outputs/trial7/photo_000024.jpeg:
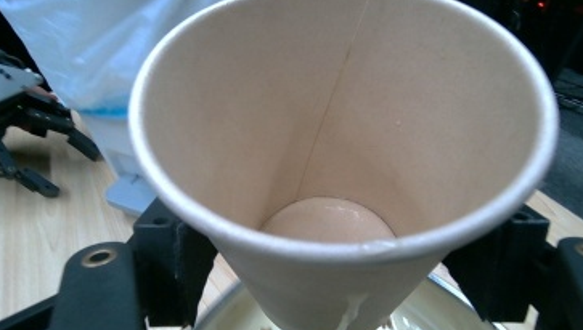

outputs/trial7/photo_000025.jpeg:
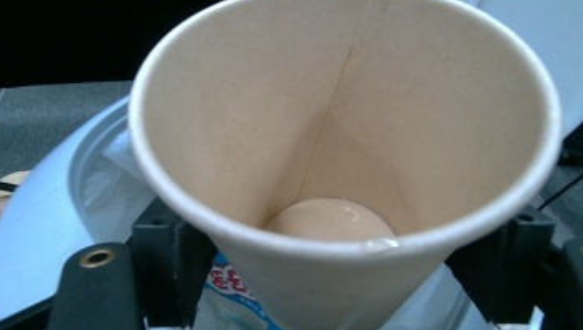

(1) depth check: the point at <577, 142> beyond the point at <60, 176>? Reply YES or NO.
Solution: YES
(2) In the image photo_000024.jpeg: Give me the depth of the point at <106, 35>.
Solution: 21.9 cm
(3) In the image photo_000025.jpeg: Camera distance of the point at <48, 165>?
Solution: 15.4 cm
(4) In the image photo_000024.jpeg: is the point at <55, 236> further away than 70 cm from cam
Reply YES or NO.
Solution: NO
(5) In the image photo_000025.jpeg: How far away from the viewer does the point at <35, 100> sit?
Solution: 155.0 cm
